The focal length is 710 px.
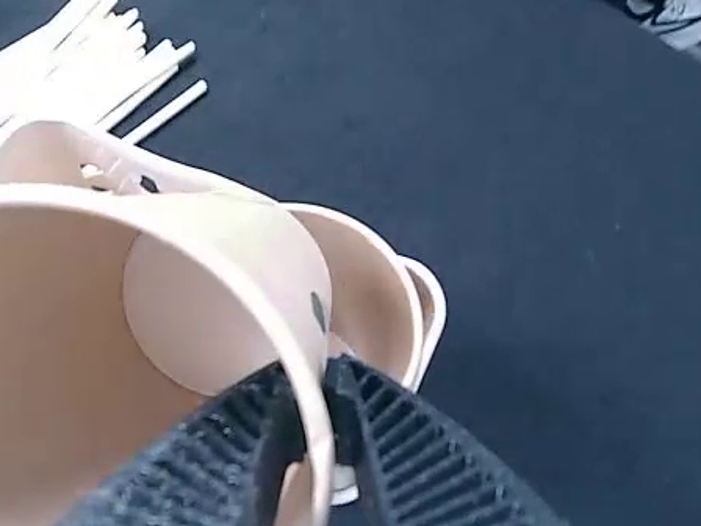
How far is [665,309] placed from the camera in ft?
1.35

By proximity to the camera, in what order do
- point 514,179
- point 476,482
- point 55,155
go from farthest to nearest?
1. point 514,179
2. point 55,155
3. point 476,482

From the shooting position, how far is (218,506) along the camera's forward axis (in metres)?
0.09

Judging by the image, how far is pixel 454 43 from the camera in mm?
455

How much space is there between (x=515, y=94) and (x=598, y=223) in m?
0.10

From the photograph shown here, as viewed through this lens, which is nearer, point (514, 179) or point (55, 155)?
point (55, 155)

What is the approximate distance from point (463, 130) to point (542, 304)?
0.12m

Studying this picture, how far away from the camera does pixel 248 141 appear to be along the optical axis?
16.28 inches

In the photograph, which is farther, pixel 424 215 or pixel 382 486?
pixel 424 215

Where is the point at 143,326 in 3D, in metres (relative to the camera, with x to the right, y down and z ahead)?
(-0.058, 0.018, 0.202)

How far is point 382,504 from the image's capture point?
95 mm

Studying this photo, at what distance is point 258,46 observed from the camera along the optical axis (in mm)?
436

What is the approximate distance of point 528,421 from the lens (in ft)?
1.24

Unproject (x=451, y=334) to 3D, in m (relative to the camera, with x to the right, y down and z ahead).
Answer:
(0.056, 0.039, 0.390)

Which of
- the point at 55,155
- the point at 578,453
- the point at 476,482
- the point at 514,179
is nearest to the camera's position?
the point at 476,482

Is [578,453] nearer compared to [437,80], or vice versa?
[578,453]

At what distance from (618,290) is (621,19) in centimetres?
19.5

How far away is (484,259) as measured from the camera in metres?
0.41

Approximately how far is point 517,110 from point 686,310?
15.7cm

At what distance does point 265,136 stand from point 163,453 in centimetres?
33.2

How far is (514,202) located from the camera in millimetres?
422

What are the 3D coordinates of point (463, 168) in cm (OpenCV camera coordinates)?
(6.8, -5.7, 42.6)
